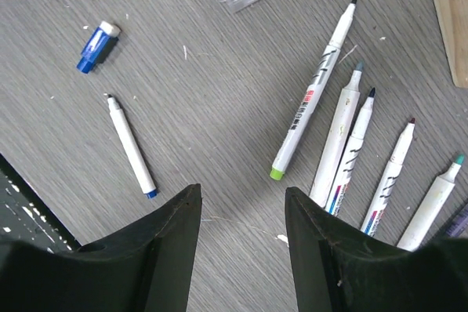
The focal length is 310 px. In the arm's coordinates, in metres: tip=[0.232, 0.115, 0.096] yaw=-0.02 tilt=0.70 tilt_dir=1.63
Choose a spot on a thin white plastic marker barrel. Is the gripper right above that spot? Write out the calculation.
Thin white plastic marker barrel: pixel (443, 185)
Going straight down, the gripper lands at: (251, 159)
Offset right in the image ≈ 0.136 m
Offset up in the image ≈ -0.016 m
Image right, in the arm's axes = (cos(yaw), sin(yaw)) = (cos(-0.02), sin(-0.02)) = (1.000, -0.020)
Image up, in the arm's axes = (-sin(yaw), cos(yaw)) = (0.020, 1.000)
Move = offset right × image right + offset up × image up = 0.136 × (1.000, -0.020) + (-0.016) × (0.020, 1.000) = (0.136, -0.019) m
Target = tip + move = (0.232, 0.115) + (0.136, -0.019) = (0.368, 0.096) m
Distance to move = √(0.136² + (-0.019)²) = 0.137 m
Lined up (within 0.02 m)? 0.137 ≥ 0.02, so no
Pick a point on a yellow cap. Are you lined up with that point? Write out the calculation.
Yellow cap: pixel (276, 175)
Going straight down, the gripper lands at: (251, 159)
Offset right in the image ≈ 0.019 m
Offset up in the image ≈ -0.010 m
Image right, in the arm's axes = (cos(yaw), sin(yaw)) = (cos(-0.02), sin(-0.02)) = (1.000, -0.020)
Image up, in the arm's axes = (-sin(yaw), cos(yaw)) = (0.020, 1.000)
Move = offset right × image right + offset up × image up = 0.019 × (1.000, -0.020) + (-0.010) × (0.020, 1.000) = (0.019, -0.010) m
Target = tip + move = (0.232, 0.115) + (0.019, -0.010) = (0.251, 0.105) m
Distance to move = √(0.019² + (-0.010)²) = 0.021 m
Lined up (within 0.02 m)? 0.021 ≥ 0.02, so no
